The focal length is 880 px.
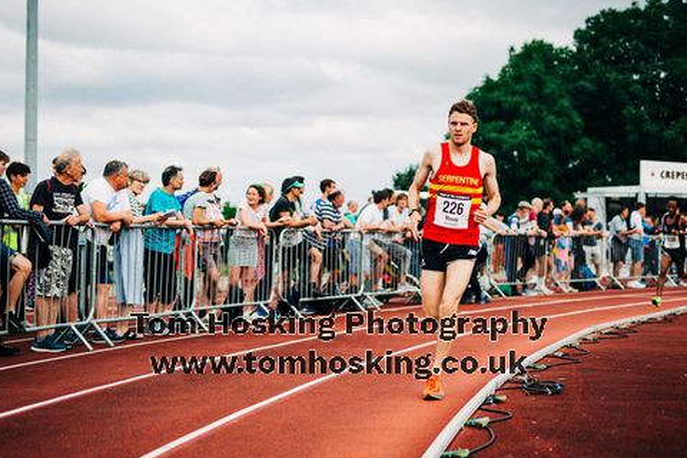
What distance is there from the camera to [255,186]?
1351 centimetres

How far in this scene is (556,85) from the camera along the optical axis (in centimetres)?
5563

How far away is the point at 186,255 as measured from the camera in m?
11.7

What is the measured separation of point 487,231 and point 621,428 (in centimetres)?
1142

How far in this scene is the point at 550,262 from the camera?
67.0 feet

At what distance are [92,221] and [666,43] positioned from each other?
5339 centimetres

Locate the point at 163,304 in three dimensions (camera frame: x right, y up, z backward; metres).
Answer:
(-2.36, -0.99, -11.54)

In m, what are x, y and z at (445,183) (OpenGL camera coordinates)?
(0.85, 0.38, -7.32)

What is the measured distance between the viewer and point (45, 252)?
9.40 m

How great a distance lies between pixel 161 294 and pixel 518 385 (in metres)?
5.36

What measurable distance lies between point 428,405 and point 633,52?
54991 millimetres

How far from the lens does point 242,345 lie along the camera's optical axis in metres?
10.5

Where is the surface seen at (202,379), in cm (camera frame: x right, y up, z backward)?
(-129, -139, -804)

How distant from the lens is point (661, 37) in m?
56.5

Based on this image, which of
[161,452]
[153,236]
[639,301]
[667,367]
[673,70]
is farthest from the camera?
[673,70]

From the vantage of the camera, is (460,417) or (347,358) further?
(347,358)

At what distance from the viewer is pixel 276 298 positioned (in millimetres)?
13262

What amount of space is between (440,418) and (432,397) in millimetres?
685

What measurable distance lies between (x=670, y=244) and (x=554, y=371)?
1027 cm

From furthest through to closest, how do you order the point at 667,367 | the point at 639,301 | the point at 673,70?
the point at 673,70
the point at 639,301
the point at 667,367

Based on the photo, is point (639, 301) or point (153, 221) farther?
point (639, 301)

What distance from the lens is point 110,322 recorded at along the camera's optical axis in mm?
11275

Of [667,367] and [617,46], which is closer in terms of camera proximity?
[667,367]
